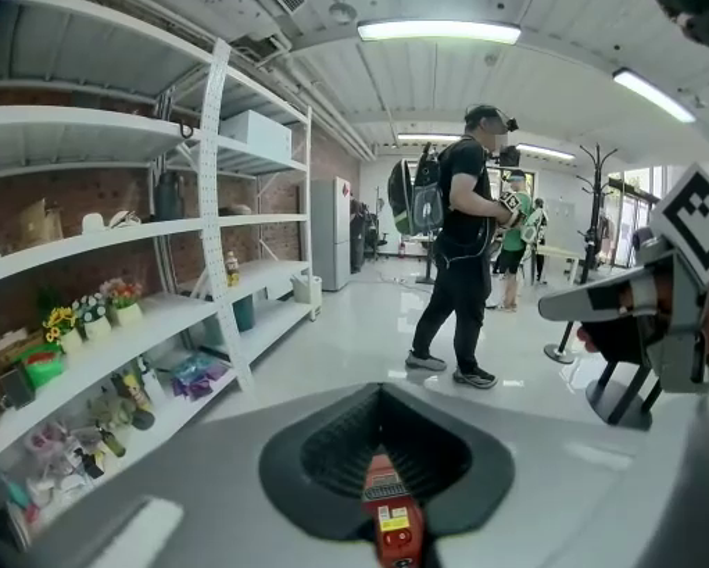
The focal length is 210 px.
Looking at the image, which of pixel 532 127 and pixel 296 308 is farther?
pixel 532 127

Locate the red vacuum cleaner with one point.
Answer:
[390,514]

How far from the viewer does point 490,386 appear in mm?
1055

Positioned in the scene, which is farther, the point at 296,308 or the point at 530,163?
the point at 530,163

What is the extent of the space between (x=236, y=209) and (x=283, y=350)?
1034 millimetres

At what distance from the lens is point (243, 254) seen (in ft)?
6.151

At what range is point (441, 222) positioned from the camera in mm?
894

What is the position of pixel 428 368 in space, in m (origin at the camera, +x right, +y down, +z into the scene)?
(0.482, 0.571, 1.286)

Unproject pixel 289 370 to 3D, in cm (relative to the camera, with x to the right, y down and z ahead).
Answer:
(-44.4, 57.1, 133.9)

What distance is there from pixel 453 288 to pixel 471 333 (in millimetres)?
279

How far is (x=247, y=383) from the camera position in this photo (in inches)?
45.55

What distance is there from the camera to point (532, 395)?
931mm

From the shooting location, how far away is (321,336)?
5.746 feet

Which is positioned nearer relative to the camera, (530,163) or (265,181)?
(265,181)

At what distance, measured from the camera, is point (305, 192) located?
5.414 feet

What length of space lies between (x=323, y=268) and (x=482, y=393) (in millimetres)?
2199

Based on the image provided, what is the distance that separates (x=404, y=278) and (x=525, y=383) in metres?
2.537

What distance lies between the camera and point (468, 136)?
78.4 centimetres
